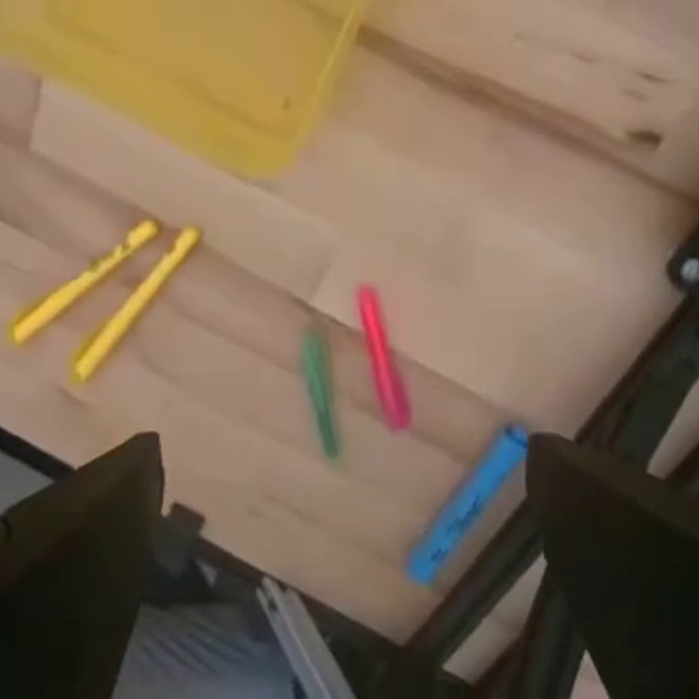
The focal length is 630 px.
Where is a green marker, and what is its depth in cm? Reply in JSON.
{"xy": [319, 381], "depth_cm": 37.2}
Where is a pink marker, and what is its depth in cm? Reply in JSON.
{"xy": [393, 395], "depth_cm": 36.3}
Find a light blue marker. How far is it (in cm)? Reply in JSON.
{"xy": [457, 517], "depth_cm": 37.2}
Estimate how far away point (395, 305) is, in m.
0.348
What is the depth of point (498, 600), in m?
0.388
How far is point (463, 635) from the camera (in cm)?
40.2
